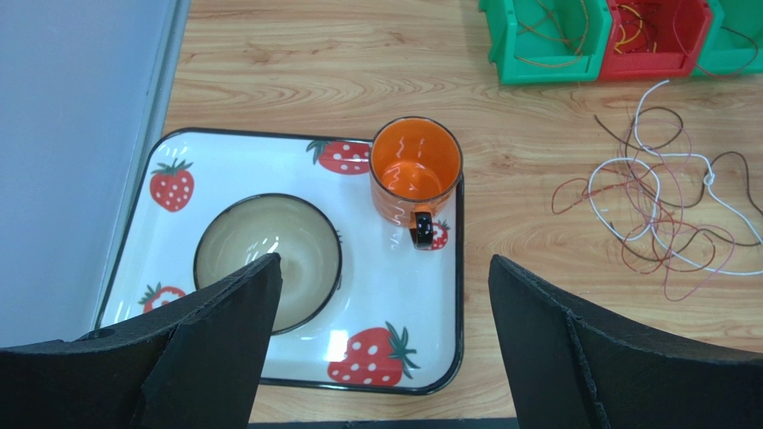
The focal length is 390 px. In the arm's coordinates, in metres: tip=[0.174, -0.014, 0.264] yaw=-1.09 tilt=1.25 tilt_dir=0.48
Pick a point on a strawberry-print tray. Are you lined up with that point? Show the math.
Strawberry-print tray: at (394, 313)
Where the gripper would land if it went straight down: (381, 330)
Offset right in the picture ≈ 0.013 m
Offset up in the picture ≈ 0.017 m
Picture right, in the arm's axes = (cos(yaw), sin(yaw)) = (cos(-1.09), sin(-1.09)) = (0.462, -0.887)
Picture up, in the arm's axes = (-sin(yaw), cos(yaw)) = (0.887, 0.462)
Move = offset right · picture right + offset up · picture up = 0.013 · (0.462, -0.887) + 0.017 · (0.887, 0.462) = (0.021, -0.004) m
Target = tip + move = (0.174, -0.014) + (0.021, -0.004) = (0.195, -0.018) m
Distance to move = √(0.021² + (-0.004)²) = 0.021 m
Lined up (within 0.02 m)? 0.021 ≥ 0.02, so no
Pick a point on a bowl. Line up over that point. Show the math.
Bowl: at (298, 274)
Where the gripper would land if it went straight down: (381, 330)
Offset right in the picture ≈ -0.082 m
Offset up in the picture ≈ 0.048 m
Picture right, in the arm's axes = (cos(yaw), sin(yaw)) = (cos(-1.09), sin(-1.09)) = (0.462, -0.887)
Picture up, in the arm's axes = (-sin(yaw), cos(yaw)) = (0.887, 0.462)
Move = offset right · picture right + offset up · picture up = -0.082 · (0.462, -0.887) + 0.048 · (0.887, 0.462) = (0.005, 0.095) m
Target = tip + move = (0.174, -0.014) + (0.005, 0.095) = (0.179, 0.081) m
Distance to move = √(0.005² + 0.095²) = 0.095 m
Already lined up (within 0.02 m)? 0.095 ≥ 0.02, so no
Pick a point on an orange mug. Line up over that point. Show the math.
Orange mug: at (416, 170)
Where the gripper would land if it went straight down: (381, 330)
Offset right in the picture ≈ 0.036 m
Offset up in the picture ≈ 0.175 m
Picture right, in the arm's axes = (cos(yaw), sin(yaw)) = (cos(-1.09), sin(-1.09)) = (0.462, -0.887)
Picture up, in the arm's axes = (-sin(yaw), cos(yaw)) = (0.887, 0.462)
Move = offset right · picture right + offset up · picture up = 0.036 · (0.462, -0.887) + 0.175 · (0.887, 0.462) = (0.172, 0.049) m
Target = tip + move = (0.174, -0.014) + (0.172, 0.049) = (0.346, 0.035) m
Distance to move = √(0.172² + 0.049²) = 0.179 m
Already lined up (within 0.02 m)? 0.179 ≥ 0.02, so no
